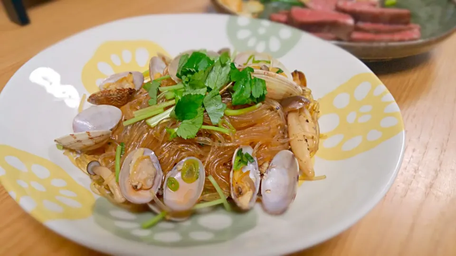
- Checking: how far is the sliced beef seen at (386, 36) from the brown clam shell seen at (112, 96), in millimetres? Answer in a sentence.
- Going straight from the sliced beef seen at (386, 36) to the brown clam shell seen at (112, 96) covers 235 millimetres.
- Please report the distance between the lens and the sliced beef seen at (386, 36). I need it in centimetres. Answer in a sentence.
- The depth of the sliced beef seen at (386, 36) is 37.2 centimetres.
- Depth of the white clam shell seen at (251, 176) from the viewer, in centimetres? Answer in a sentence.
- In this image, the depth of the white clam shell seen at (251, 176) is roughly 25.9 centimetres.
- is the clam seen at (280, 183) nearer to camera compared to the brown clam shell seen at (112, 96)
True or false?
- true
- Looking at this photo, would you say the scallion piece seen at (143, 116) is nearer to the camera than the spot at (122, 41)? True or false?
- true
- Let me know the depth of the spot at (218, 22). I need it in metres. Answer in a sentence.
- The spot at (218, 22) is at a depth of 0.361 metres.
